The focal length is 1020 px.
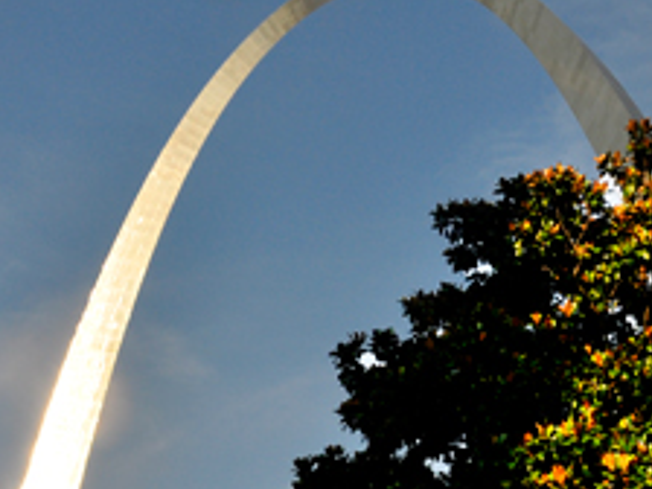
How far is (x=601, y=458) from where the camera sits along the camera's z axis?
11.1 meters

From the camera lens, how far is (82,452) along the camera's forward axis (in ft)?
114

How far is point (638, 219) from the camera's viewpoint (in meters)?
13.3

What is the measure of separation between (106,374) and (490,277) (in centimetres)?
2331

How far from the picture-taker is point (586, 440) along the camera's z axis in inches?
443

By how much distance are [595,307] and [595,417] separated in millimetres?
1852

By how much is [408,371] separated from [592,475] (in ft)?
10.2

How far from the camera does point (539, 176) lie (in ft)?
46.4

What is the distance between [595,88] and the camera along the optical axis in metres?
18.9

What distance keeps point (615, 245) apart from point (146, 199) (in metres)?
25.9

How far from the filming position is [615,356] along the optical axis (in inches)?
471

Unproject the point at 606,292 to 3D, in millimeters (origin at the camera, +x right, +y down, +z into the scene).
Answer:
(3723, 635, 13210)

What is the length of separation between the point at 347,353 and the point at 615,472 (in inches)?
194

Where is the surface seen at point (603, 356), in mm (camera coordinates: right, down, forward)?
(3297, 1323, 11855)

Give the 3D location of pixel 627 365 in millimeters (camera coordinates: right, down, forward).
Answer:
(3557, 1421, 11787)

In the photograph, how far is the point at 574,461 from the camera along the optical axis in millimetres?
11304

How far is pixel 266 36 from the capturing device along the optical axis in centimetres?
3695
